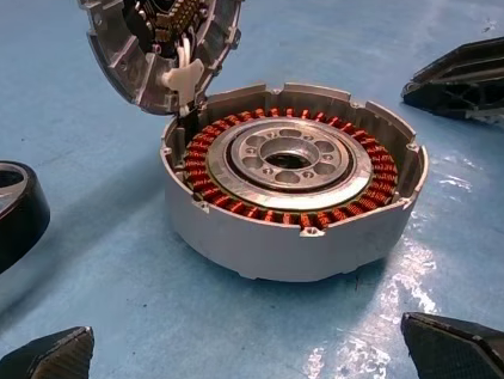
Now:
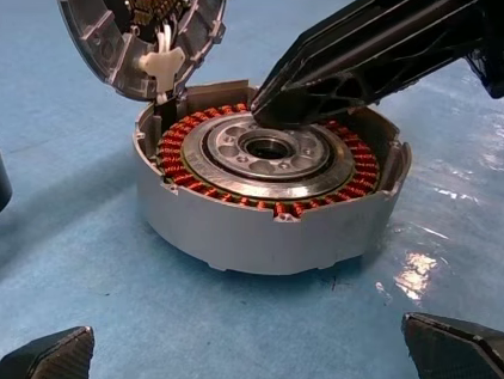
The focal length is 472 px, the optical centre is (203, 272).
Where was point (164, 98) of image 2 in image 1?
[186, 110]
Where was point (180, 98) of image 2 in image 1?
[201, 108]
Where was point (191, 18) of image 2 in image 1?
[208, 28]
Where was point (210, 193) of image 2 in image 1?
[238, 207]
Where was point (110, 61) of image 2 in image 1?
[136, 83]
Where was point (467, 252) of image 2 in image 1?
[483, 246]
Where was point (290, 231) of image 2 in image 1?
[315, 243]
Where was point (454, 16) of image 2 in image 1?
moved
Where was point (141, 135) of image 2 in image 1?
[168, 150]
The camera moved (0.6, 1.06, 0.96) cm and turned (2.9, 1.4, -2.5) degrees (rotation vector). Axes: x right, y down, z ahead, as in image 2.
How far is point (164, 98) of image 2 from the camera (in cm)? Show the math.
In image 1: (186, 110)
Lens distortion: small
With the camera's turn undone = (186, 110) rotated by (-2.9, -1.4, 2.5) degrees = (181, 135)
Disparity in y = 135 − 98 = 37 px
Pixels from centre = 135 − 272 = -137 px
Depth = (focal length × move down − pixels from centre × move ahead) ÷ disparity = (472 × 1.06 − (-137) × 0.96) ÷ 37 = (500.32 − (-131.52)) ÷ 37 = 631.84 ÷ 37 = 17.1 cm
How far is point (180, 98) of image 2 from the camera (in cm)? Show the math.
In image 1: (201, 108)
Lens distortion: small
With the camera's turn undone = (201, 108) rotated by (-2.9, -1.4, 2.5) degrees = (196, 134)
Disparity in y = 134 − 98 = 36 px
Pixels from centre = 134 − 272 = -138 px
Depth = (focal length × move down − pixels from centre × move ahead) ÷ disparity = (472 × 1.06 − (-138) × 0.96) ÷ 36 = (500.32 − (-132.48)) ÷ 36 = 632.8 ÷ 36 = 17.6 cm
